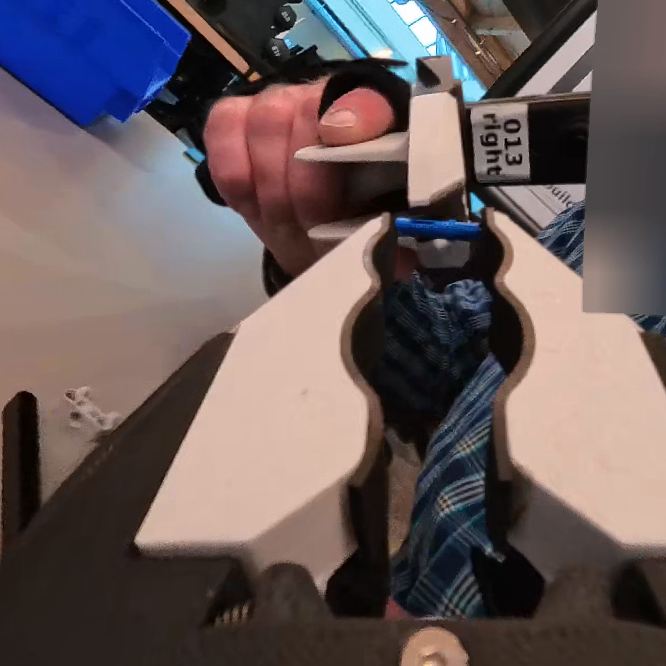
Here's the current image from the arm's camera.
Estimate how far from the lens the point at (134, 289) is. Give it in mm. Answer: 367 millimetres
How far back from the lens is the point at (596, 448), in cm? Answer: 7 centimetres
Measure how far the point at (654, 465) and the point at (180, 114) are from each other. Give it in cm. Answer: 309 centimetres
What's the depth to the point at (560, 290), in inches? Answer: 4 inches
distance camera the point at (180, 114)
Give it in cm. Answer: 285 centimetres
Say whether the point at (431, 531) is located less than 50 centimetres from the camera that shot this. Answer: yes
